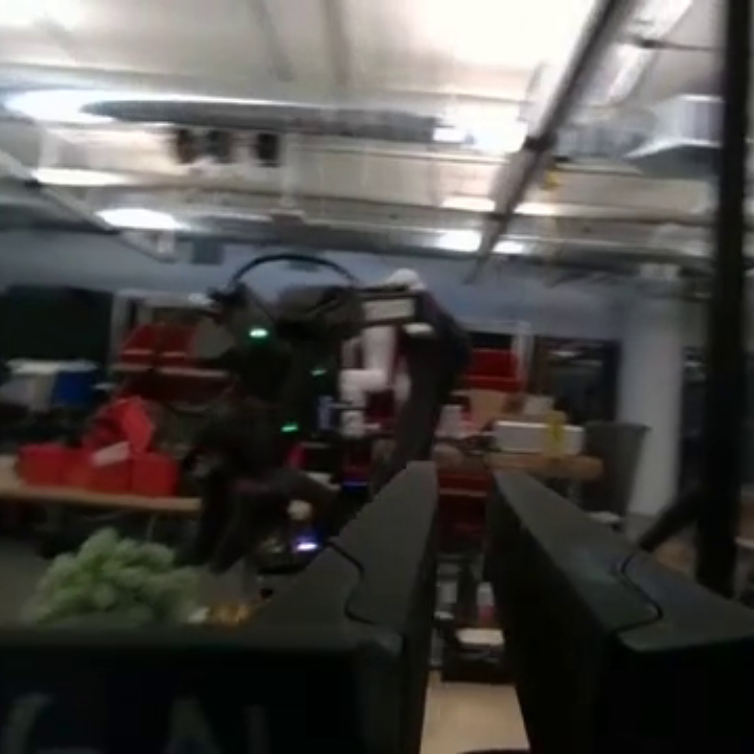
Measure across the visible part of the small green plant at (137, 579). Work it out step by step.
True size ≈ 14.5 cm
Endpoints: (44, 575), (195, 582)
Apparent size = √((195 − 44)² + (582 − 575)²) = 151 px
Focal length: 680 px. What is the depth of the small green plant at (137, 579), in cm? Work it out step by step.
Depth = focal length × true size ÷ apparent size = 680 × 14.5 ÷ 151 = 65.3 cm
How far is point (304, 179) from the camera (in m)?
4.611
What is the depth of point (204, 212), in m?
5.010
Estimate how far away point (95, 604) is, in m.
0.646
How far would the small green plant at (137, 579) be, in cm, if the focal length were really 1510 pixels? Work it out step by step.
Depth = focal length × true size ÷ apparent size = 1510 × 14.5 ÷ 151 = 145.0 cm
